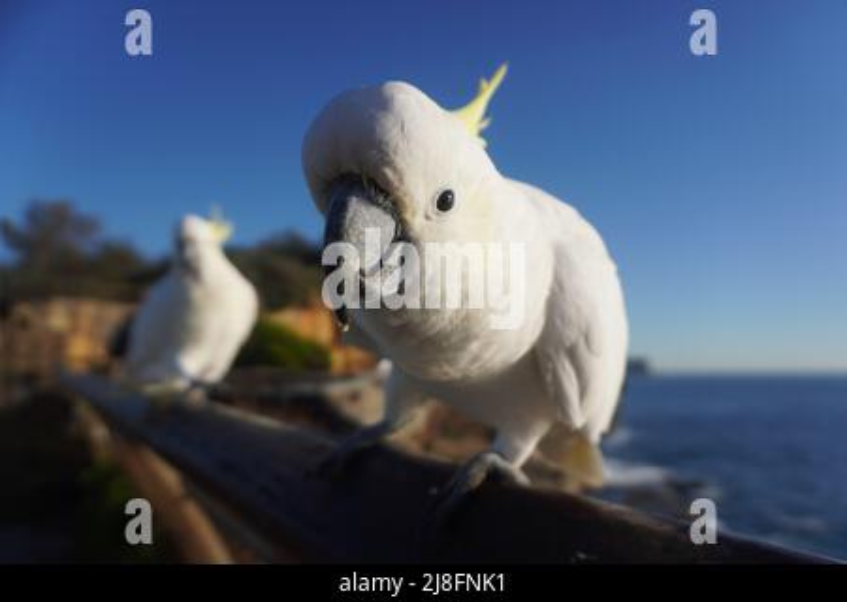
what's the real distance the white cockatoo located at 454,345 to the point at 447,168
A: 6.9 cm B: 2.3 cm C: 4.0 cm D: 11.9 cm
D

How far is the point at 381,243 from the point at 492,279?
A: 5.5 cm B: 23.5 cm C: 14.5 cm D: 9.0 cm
D

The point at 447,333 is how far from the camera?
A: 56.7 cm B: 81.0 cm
A

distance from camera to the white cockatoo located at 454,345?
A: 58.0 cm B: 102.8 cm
A

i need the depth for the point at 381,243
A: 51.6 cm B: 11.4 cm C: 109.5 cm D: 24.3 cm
A

